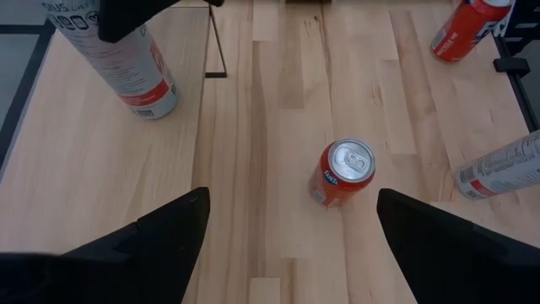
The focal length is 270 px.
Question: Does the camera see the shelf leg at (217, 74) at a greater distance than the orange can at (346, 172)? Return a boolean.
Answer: True

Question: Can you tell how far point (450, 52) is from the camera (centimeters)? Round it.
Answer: About 49 centimeters.

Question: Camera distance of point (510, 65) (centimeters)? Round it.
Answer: Around 50 centimeters.

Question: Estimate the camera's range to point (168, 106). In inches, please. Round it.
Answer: It's about 12 inches away.

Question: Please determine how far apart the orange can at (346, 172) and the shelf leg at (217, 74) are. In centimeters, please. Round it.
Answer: Around 31 centimeters.

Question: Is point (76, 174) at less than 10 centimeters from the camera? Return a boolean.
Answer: False

